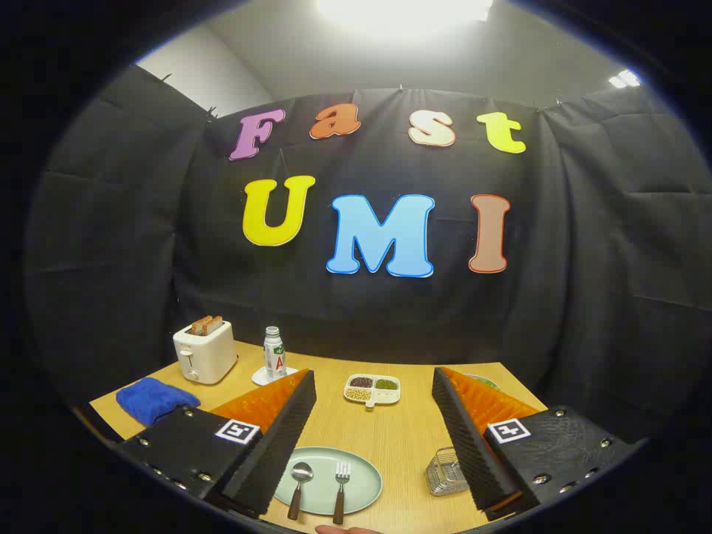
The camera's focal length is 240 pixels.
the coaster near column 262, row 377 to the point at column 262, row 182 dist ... 34.6 inches
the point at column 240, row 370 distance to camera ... 26.8 inches
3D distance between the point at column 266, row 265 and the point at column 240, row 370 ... 18.5 inches
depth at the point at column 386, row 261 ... 33.0 inches
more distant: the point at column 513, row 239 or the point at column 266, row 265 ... the point at column 266, row 265
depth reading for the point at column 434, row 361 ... 31.6 inches
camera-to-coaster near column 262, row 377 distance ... 25.1 inches
